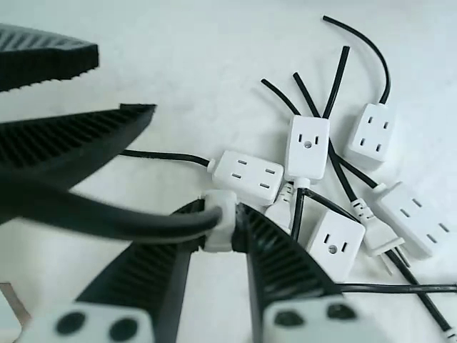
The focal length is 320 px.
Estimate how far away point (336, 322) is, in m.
0.073
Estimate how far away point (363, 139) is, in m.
0.244
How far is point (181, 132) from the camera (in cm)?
27.9
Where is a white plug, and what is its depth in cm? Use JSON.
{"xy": [370, 137], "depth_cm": 24.3}
